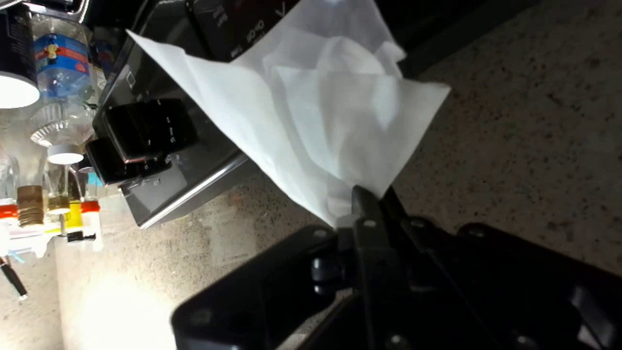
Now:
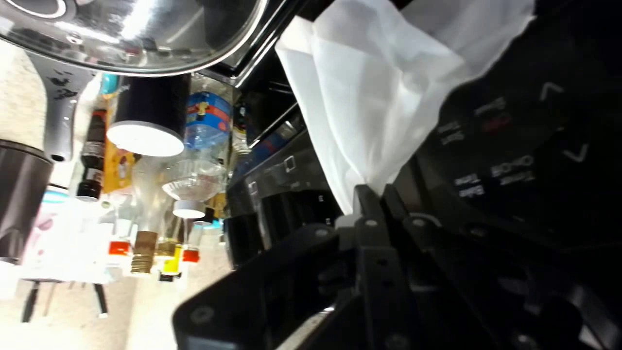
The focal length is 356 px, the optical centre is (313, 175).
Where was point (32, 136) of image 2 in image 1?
out of view
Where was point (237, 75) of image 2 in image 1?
[76, 9]
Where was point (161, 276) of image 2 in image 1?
[68, 236]
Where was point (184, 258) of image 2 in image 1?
[83, 210]
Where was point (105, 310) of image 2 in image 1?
[23, 292]
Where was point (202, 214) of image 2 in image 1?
[80, 156]
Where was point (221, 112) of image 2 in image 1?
[76, 53]
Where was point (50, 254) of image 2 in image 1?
out of view
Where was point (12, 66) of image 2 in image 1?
out of view
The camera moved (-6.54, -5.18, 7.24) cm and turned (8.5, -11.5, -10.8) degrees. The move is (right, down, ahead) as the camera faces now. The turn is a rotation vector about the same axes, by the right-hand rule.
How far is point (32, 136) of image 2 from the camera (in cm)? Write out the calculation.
In image 1: out of view, so can't triangulate
Depth by eye ≈ 71.4 cm
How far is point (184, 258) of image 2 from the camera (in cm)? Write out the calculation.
In image 1: (83, 210)
Lens distortion: small
Corrected for the turn = (83, 210) rotated by (-8.5, 11.5, 10.8) degrees = (164, 224)
Parallax in y = 224 − 258 = -34 px
Pixels from centre = 224 − 175 = 49 px
Depth = (focal length × move down − pixels from centre × move ahead) / parallax = (356 × (-5.18) − 49 × 7.24) / (-34) = (-1844.08 − 354.76) / (-34) = -2198.84 / (-34) = 64.7 cm
